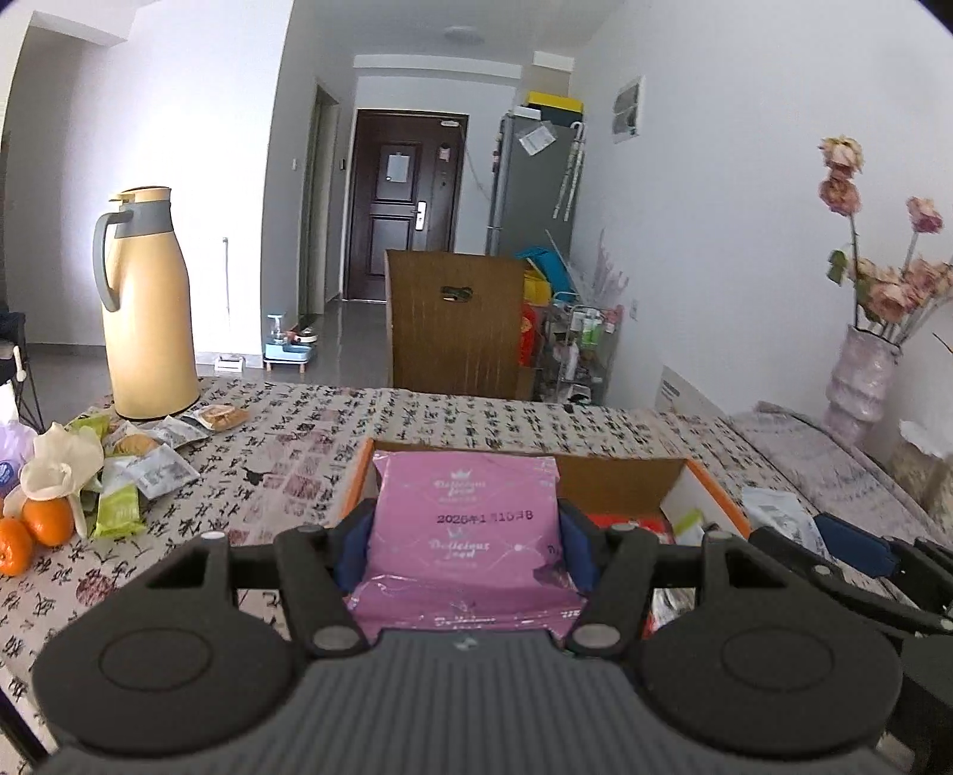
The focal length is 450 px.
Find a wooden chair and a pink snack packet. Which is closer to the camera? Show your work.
Wooden chair: at (456, 322), depth ~ 118.0 cm
Pink snack packet: at (471, 525), depth ~ 13.1 cm
Comparison: 13.1 < 118.0
Answer: pink snack packet
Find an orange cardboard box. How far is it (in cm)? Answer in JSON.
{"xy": [712, 492], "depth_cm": 37.2}
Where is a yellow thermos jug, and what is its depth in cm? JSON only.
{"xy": [149, 304], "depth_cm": 45.4}
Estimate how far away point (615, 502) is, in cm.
43.7
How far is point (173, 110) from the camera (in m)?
1.908
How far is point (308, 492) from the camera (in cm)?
42.0
